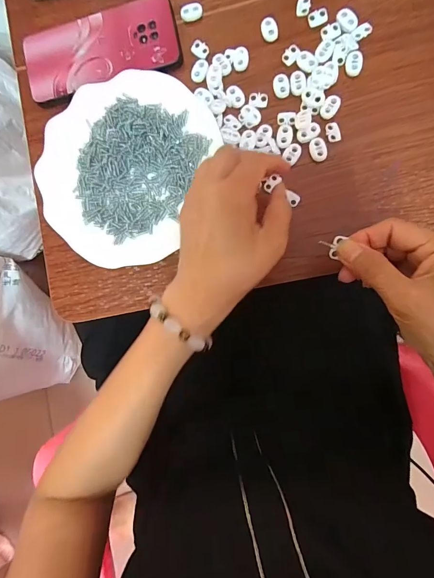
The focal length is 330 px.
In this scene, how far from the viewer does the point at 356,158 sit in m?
0.315

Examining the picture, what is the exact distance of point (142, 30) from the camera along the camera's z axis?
1.096 ft

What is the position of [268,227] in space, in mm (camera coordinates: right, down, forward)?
(39, -47, 246)

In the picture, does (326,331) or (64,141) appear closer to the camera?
(64,141)

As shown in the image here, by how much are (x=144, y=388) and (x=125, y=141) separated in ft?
0.791

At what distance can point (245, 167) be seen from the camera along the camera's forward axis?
9.24 inches

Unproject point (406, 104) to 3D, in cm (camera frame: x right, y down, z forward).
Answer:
(18.2, -17.7, 31.3)

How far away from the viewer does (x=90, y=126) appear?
33.5cm

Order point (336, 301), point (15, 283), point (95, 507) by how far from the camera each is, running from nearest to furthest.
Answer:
1. point (95, 507)
2. point (336, 301)
3. point (15, 283)

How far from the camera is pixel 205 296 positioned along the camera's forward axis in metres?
0.236

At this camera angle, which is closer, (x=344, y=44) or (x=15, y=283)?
(x=344, y=44)

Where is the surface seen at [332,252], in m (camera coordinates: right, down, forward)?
(0.090, -0.029, 0.257)

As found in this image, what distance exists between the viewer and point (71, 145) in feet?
1.099

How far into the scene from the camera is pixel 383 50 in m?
0.313

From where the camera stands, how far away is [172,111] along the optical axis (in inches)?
12.75

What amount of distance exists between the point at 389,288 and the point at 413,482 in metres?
0.338

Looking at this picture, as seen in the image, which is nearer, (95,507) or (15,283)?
(95,507)

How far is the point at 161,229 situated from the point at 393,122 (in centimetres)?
24.7

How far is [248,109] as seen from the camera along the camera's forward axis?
325 millimetres

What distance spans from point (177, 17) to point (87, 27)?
3.78 inches

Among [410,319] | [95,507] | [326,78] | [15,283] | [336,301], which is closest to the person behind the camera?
[410,319]

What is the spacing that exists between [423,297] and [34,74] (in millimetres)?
424

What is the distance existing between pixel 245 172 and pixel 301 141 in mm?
123
